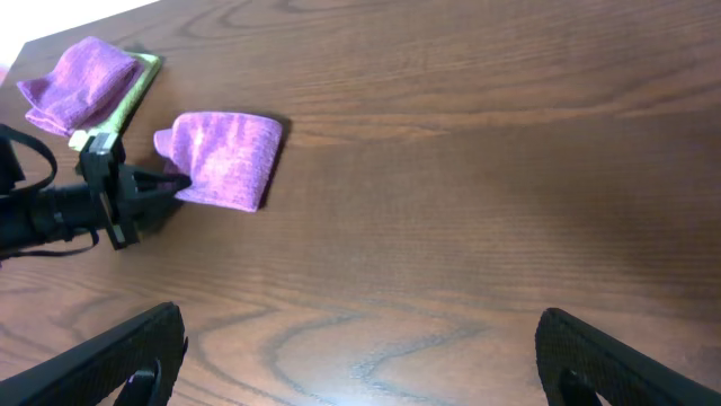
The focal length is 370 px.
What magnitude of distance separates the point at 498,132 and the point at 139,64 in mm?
530

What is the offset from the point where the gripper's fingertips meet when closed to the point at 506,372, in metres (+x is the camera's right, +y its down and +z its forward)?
(0.112, 0.094, 0.177)

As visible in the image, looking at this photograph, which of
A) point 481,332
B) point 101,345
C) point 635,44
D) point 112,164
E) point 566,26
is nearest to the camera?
point 101,345

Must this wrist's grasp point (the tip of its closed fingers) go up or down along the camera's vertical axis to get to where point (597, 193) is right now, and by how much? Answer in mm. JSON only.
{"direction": "up", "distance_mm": 41}

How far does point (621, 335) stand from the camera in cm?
25.6

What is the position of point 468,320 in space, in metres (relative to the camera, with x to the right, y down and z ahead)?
(0.089, 0.096, 0.294)

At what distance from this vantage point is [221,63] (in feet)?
1.740

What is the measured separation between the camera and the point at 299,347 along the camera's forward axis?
1.101 ft

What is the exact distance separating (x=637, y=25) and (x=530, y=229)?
21.8cm

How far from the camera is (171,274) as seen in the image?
1.380 feet

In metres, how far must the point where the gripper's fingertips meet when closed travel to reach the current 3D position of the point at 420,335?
0.228

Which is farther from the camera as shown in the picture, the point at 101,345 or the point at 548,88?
the point at 548,88

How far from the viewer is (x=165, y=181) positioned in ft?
1.400

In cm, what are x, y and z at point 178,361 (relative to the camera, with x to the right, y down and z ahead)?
(-4.7, 4.2, 9.5)

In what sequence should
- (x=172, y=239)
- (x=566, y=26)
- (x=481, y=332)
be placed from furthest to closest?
(x=172, y=239), (x=566, y=26), (x=481, y=332)

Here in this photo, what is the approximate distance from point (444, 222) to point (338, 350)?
14.7 cm

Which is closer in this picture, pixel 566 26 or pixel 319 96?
pixel 566 26

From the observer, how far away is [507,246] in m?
0.304

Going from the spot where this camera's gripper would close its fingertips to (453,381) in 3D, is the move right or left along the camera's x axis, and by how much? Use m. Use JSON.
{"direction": "right", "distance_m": 0.075}

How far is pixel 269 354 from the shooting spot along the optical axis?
344 mm

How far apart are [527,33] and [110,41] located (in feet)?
2.350

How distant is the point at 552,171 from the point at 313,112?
0.864ft

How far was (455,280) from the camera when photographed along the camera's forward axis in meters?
0.309

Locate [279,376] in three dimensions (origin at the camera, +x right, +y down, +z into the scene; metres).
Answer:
(-0.070, 0.159, 0.332)

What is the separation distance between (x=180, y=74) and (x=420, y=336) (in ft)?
1.680

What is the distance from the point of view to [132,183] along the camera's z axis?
1.335ft

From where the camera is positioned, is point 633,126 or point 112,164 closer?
point 633,126
